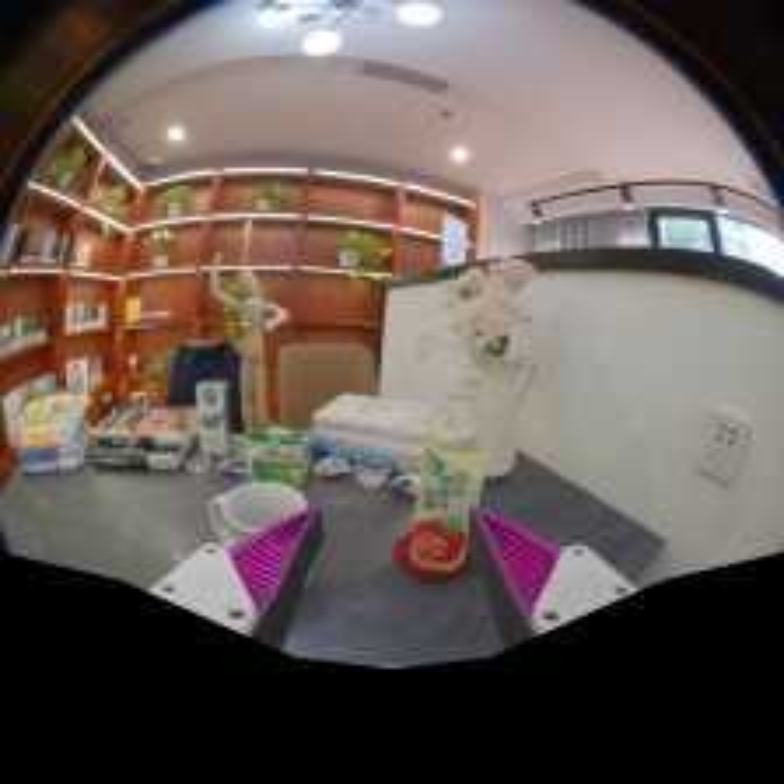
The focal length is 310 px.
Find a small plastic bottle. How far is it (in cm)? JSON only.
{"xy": [456, 446], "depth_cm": 25.1}
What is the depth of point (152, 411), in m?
0.506
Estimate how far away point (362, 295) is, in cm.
252.1
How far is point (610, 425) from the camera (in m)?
0.413
